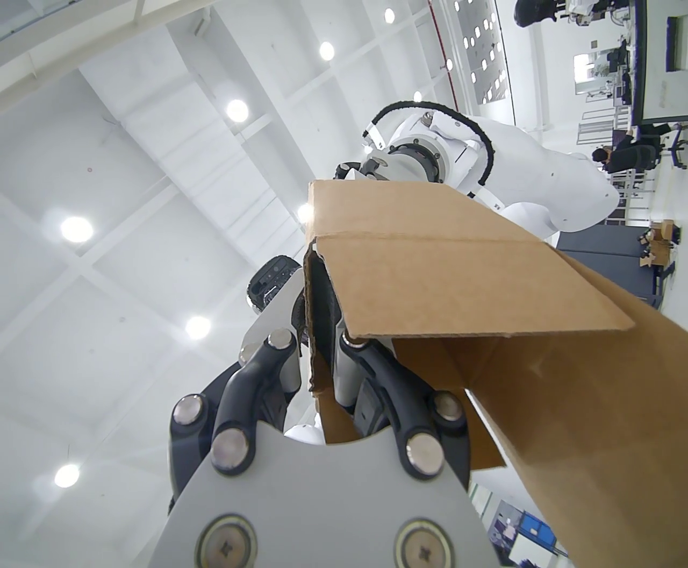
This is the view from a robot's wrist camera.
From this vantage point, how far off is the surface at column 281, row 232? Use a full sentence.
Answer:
The surface at column 281, row 232 is at a depth of 350.8 centimeters.
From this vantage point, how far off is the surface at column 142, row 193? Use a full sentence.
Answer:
The surface at column 142, row 193 is at a depth of 273.4 centimeters.
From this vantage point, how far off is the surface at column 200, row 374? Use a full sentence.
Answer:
The surface at column 200, row 374 is at a depth of 343.9 centimeters.
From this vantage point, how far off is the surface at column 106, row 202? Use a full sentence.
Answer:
The surface at column 106, row 202 is at a depth of 255.7 centimeters.
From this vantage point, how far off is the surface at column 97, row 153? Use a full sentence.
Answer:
The surface at column 97, row 153 is at a depth of 244.6 centimeters.
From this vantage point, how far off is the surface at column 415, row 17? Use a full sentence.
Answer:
The surface at column 415, row 17 is at a depth of 468.1 centimeters.
